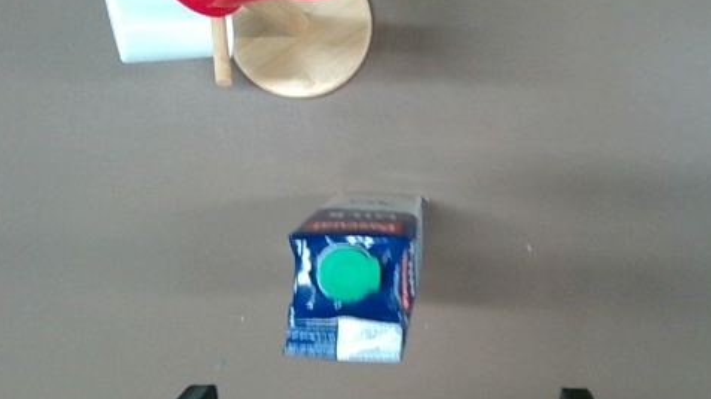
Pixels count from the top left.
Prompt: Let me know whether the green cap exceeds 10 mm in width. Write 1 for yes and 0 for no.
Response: 1

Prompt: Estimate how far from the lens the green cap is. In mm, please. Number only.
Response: 327

